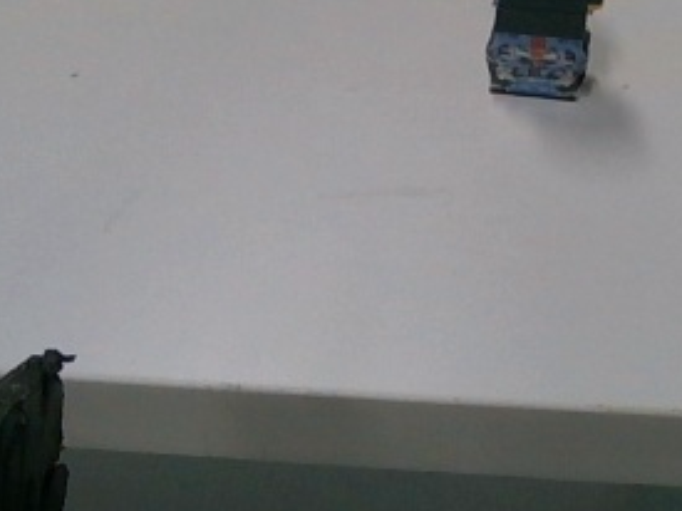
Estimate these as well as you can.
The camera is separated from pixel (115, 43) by 412 millimeters.
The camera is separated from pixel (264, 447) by 258 millimeters.
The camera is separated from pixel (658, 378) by 248 millimeters.
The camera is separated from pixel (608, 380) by 248 millimeters.
